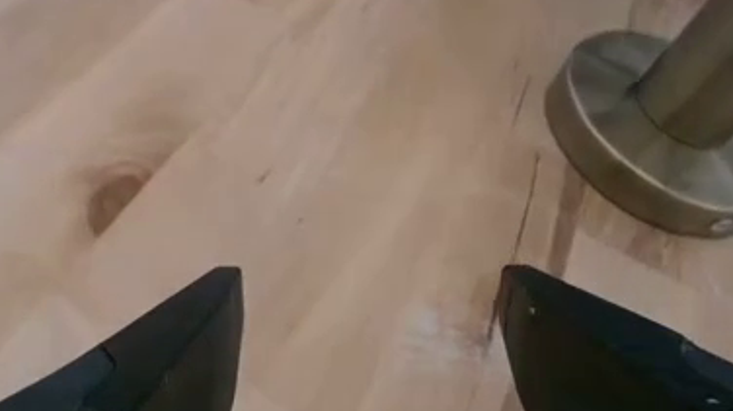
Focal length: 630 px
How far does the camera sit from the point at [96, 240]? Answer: Close to 17.6 cm.
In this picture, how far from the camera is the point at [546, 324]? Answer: It's 9.1 cm away.
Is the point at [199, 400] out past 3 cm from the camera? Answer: yes
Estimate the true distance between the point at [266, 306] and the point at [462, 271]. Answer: 6.5 cm
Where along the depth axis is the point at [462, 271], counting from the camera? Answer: Approximately 20.6 cm.
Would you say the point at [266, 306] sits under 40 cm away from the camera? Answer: yes
